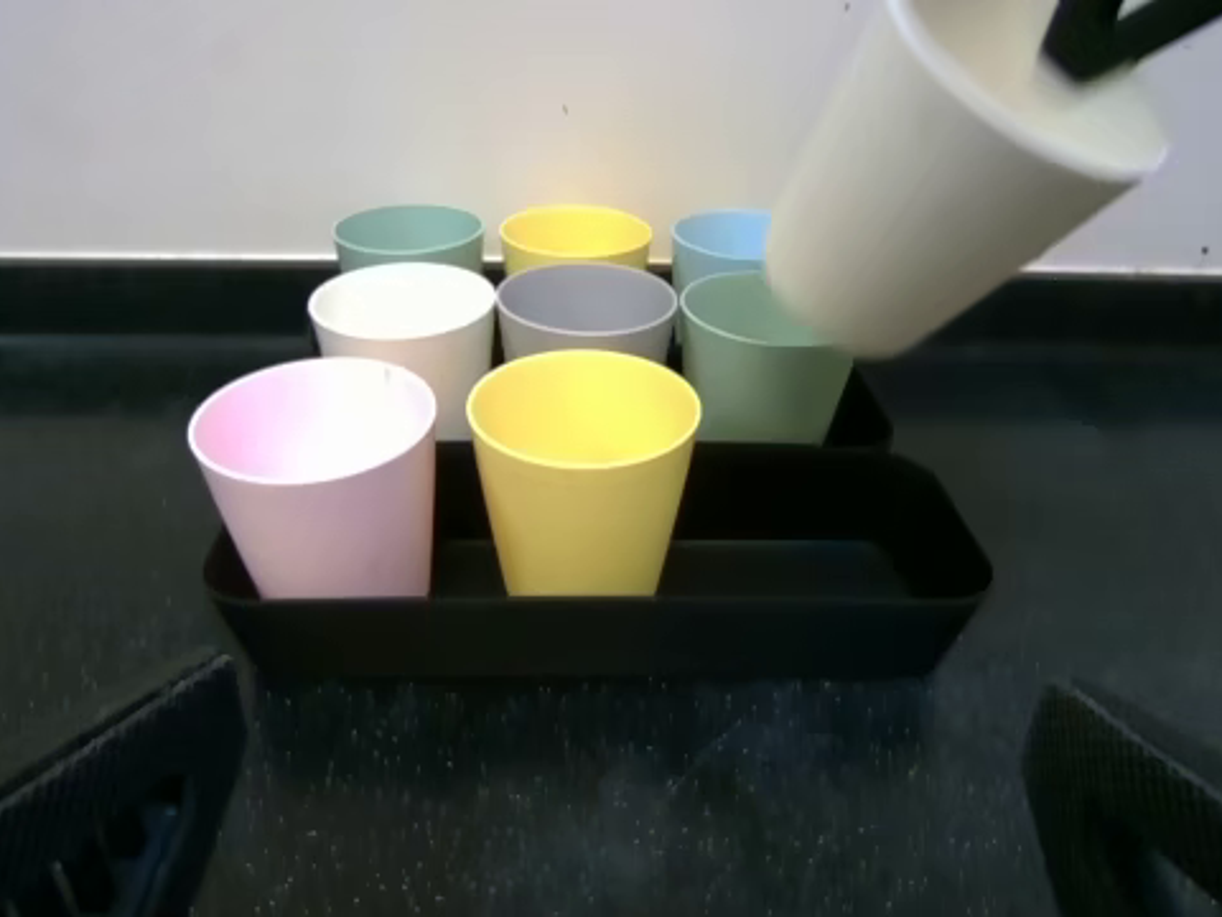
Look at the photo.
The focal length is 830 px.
Query: In a mirror-image copy of this photo, is the yellow cup at (584,416) to the left or right of the pink cup at (311,434)?
Result: left
Query: From the camera's view, which side of the yellow cup at (584,416) faces away from the pink cup at (311,434), right or left, so a sideways reach there won't hit the pink cup at (311,434)?
Result: right
Query: Which side of centre, right or left, is the only one the part of the black tray at (854,615) is absent from?
Result: left
